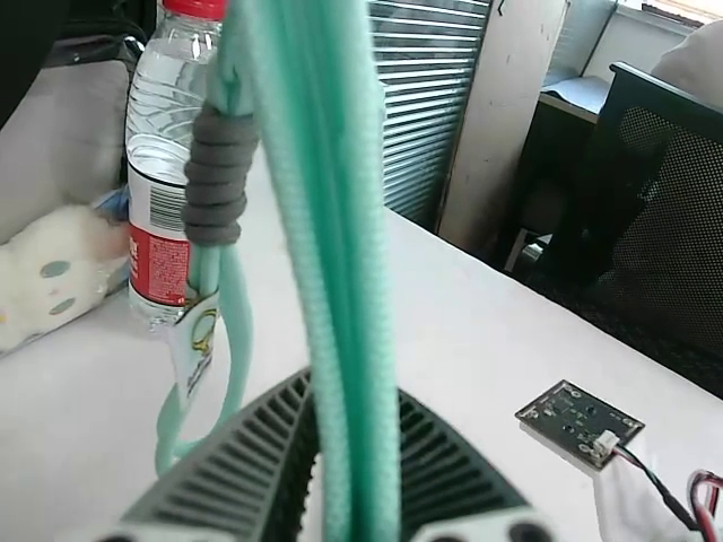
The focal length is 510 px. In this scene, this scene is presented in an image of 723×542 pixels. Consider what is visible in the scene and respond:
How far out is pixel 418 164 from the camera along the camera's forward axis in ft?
3.395

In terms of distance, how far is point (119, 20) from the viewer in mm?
261

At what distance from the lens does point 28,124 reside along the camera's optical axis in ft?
0.816

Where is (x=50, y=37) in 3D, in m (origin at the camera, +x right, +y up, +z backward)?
(-0.139, 0.104, -0.227)

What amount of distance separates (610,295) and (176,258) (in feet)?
2.051

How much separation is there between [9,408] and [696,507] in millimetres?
425

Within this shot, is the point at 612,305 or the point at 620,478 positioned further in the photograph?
the point at 612,305

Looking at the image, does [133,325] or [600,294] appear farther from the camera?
[600,294]

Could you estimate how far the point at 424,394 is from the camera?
0.370 meters

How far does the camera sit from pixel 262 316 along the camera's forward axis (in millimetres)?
395

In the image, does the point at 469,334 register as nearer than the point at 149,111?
No

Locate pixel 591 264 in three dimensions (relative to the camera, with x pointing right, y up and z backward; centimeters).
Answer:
(32.3, 0.9, -72.4)

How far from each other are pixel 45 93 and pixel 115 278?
0.132 metres

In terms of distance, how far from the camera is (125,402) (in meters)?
0.305

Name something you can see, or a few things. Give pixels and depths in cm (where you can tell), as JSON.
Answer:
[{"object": "teal pouch", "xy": [327, 225]}, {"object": "water bottle", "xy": [171, 168]}, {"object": "white plush toy", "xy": [46, 282], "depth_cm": 29.0}]

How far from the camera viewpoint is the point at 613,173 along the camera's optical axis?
2.165 ft

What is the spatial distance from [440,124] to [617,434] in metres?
0.756

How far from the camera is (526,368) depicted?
42.1cm
